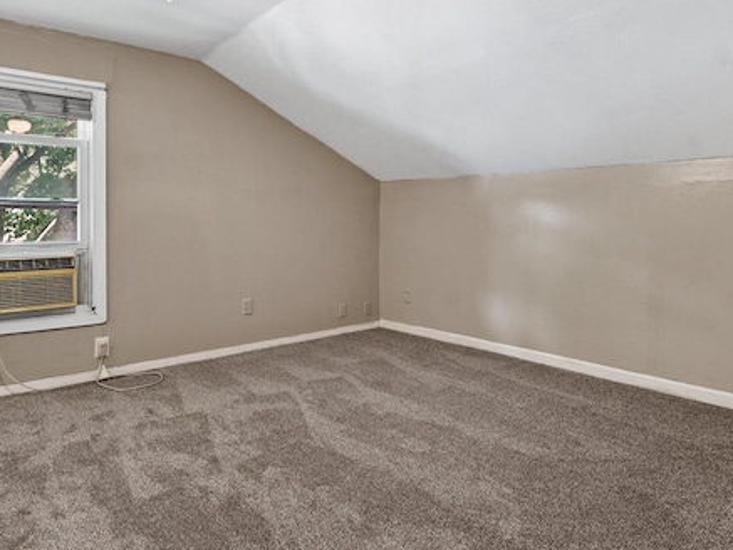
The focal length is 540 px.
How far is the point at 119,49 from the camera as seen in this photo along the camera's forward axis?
145 inches

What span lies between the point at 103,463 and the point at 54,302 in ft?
4.74

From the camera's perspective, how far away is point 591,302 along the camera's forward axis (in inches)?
137

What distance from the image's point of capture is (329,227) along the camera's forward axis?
189 inches

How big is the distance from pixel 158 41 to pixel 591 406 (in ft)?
11.6

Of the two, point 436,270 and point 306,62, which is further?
point 436,270

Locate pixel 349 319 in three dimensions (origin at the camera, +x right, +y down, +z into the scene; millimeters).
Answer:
(-136, 401, 5018)

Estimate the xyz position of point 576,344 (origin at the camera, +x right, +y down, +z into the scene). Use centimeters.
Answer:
(145, 48, 360)

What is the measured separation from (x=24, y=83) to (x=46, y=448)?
2152 mm

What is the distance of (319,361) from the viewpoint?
159 inches

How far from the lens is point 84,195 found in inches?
145

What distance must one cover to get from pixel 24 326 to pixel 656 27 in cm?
382

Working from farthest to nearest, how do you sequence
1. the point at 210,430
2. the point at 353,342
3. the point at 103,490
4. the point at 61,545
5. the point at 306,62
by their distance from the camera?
the point at 353,342, the point at 306,62, the point at 210,430, the point at 103,490, the point at 61,545

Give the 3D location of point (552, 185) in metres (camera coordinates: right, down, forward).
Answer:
(1.34, -0.64, 3.68)

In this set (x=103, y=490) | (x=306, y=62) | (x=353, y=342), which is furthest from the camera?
(x=353, y=342)

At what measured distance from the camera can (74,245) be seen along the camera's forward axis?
12.2 ft

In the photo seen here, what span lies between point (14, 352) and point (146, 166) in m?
1.39

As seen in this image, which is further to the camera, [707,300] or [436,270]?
[436,270]

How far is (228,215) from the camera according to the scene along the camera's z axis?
13.9 feet

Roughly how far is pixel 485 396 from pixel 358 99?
2.16 m

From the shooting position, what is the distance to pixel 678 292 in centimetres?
302

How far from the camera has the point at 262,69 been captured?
377cm

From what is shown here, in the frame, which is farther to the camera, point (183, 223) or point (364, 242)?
point (364, 242)
